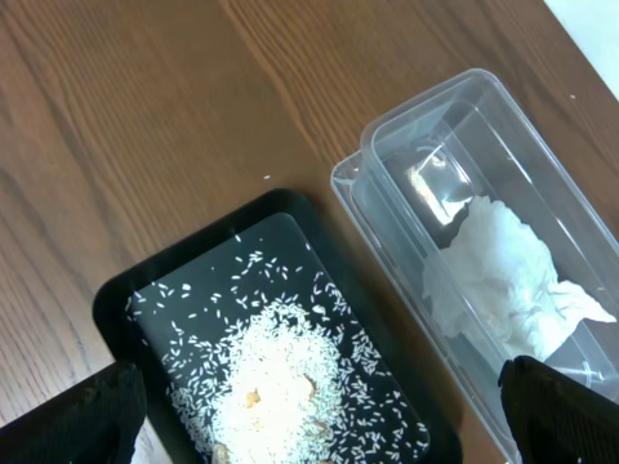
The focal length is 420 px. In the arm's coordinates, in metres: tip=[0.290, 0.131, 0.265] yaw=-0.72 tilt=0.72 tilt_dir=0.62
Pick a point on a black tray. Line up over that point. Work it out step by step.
Black tray: pixel (279, 219)
Spot straight below the gripper: (256, 346)
Gap right in the image ≈ 0.017 m
Gap up in the image ≈ 0.114 m
Image right, in the arm's axes = (cos(yaw), sin(yaw)) = (cos(-0.72), sin(-0.72)) = (0.752, -0.659)
Image up, in the arm's axes = (-sin(yaw), cos(yaw)) = (0.659, 0.752)
Move = gap right × image right + gap up × image up = 0.017 × (0.752, -0.659) + 0.114 × (0.659, 0.752) = (0.088, 0.075) m
Goal = tip + move = (0.290, 0.131) + (0.088, 0.075) = (0.378, 0.206) m
Distance to move = √(0.088² + 0.075²) = 0.116 m
Lined up before moving (within 0.02 m)? 0.116 ≥ 0.02, so no
